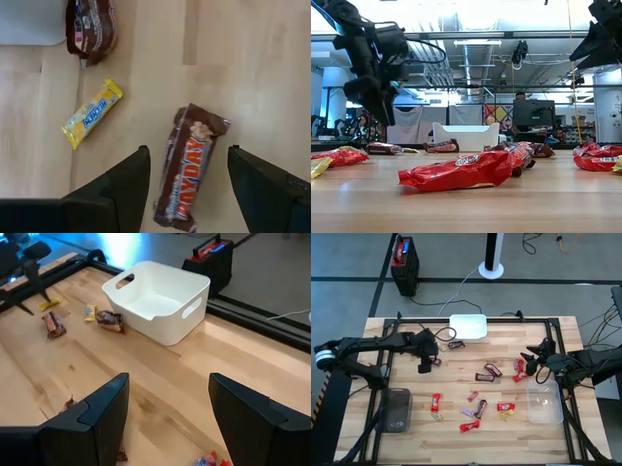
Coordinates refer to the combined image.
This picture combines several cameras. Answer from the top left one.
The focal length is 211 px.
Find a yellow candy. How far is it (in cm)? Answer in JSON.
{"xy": [91, 113], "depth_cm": 17.5}
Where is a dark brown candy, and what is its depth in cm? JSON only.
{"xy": [91, 29], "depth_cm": 16.3}
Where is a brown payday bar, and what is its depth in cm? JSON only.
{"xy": [187, 169], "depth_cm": 14.8}
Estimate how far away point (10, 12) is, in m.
0.134
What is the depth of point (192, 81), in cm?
17.3
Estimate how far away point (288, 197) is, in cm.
5.9
